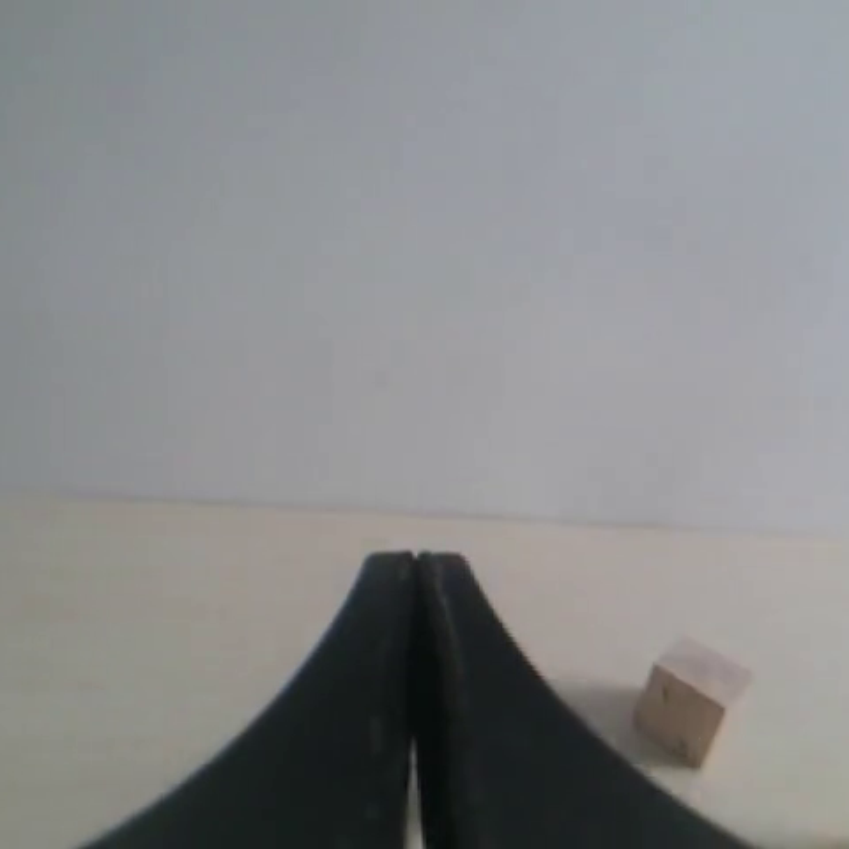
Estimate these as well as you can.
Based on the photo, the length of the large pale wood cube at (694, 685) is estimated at 6.6cm.
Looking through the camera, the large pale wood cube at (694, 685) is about 52.8cm away.
